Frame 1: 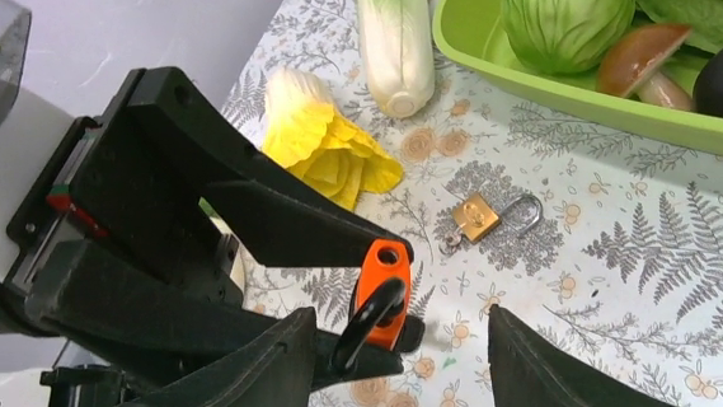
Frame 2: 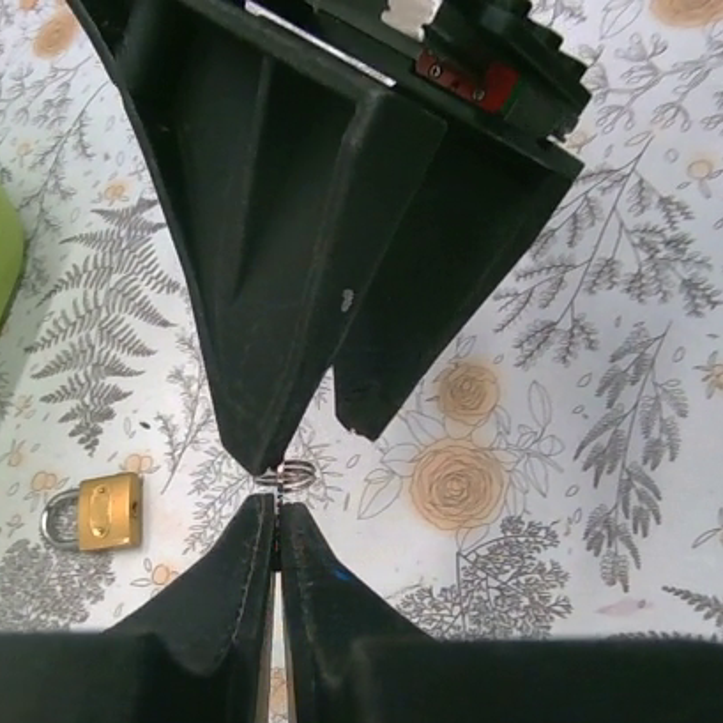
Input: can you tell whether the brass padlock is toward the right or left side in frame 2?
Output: left
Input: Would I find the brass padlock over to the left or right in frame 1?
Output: right
